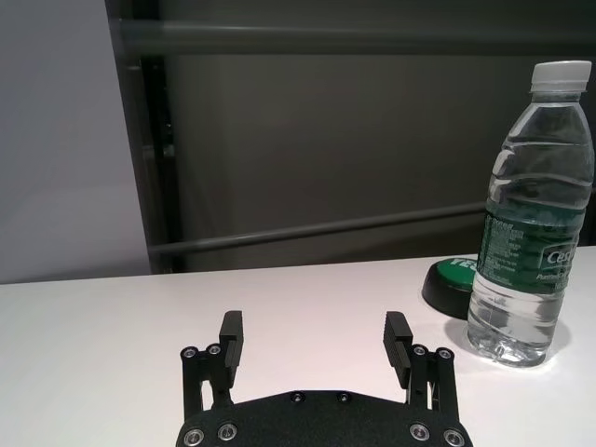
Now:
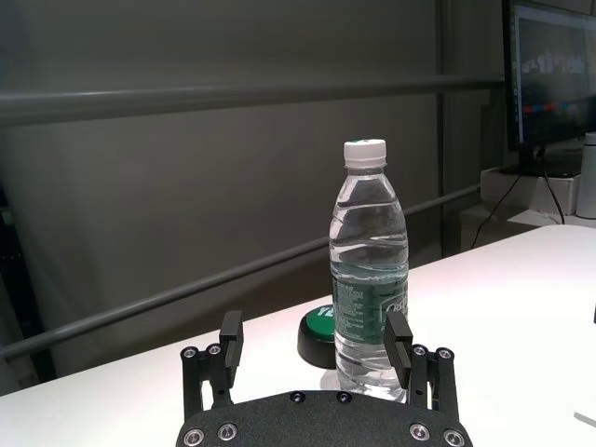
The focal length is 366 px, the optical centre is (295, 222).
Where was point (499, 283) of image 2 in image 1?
out of view
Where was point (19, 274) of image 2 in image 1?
[172, 192]
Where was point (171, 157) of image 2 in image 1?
[310, 104]
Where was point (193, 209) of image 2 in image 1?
[322, 157]
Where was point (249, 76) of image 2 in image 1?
[399, 26]
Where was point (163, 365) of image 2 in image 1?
[290, 281]
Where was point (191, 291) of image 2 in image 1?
[312, 232]
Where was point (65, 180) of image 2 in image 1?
[217, 114]
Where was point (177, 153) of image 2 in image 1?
[316, 100]
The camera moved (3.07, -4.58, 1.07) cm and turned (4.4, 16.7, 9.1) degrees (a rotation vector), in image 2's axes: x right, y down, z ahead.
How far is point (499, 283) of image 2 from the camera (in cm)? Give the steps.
Same point in image 1: out of view, so can't triangulate
Estimated depth ≈ 51.5 cm
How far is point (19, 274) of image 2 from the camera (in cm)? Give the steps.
Same point in image 1: (172, 192)
Lens distortion: small
Corrected for the turn = (172, 192) rotated by (-4.4, -16.7, -9.1) degrees = (35, 250)
Parallax in y = 250 - 274 = -24 px
Pixels from centre = 250 - 222 = 28 px
Depth = (focal length · move down - pixels from centre · move ahead) / parallax = (366 · (-4.58) - 28 · 1.07) / (-24) = (-1676.28 - 29.96) / (-24) = -1706.24 / (-24) = 71.1 cm
